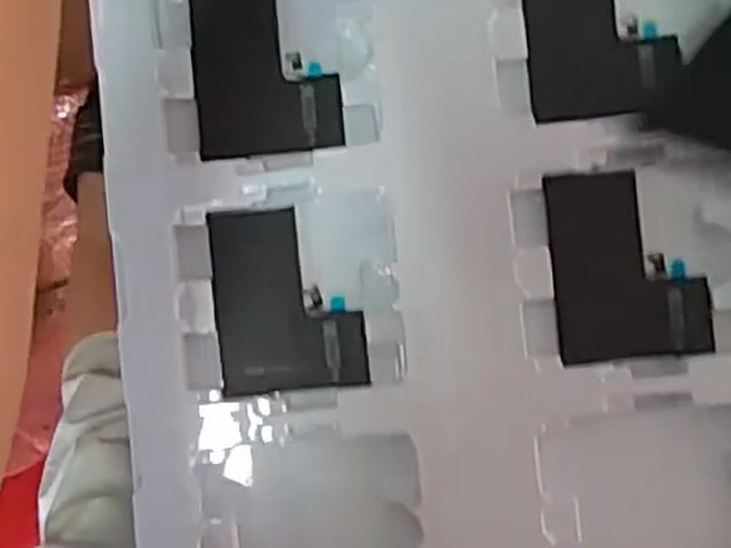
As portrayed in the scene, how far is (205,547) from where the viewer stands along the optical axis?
0.36 meters

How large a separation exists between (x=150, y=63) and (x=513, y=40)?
0.494 ft

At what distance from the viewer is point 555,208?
378 mm

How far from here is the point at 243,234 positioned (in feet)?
1.23

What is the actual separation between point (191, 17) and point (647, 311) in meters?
0.22

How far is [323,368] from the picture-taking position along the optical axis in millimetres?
371

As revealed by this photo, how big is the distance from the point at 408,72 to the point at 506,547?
0.641ft

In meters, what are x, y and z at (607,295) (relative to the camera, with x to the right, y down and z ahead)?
(0.097, 0.009, 0.373)

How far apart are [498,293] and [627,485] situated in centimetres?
9.3

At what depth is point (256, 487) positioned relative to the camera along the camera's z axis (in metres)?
0.36

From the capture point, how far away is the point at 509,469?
14.30 inches

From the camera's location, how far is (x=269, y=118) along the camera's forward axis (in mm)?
377

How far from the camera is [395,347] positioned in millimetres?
369

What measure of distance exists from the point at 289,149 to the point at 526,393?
5.47 inches

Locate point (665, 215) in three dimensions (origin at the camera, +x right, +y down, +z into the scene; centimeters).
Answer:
(12.1, -2.4, 38.1)

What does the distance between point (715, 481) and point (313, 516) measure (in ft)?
0.53

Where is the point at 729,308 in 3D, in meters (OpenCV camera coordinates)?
(0.145, 0.014, 0.377)

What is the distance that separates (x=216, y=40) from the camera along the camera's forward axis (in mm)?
379
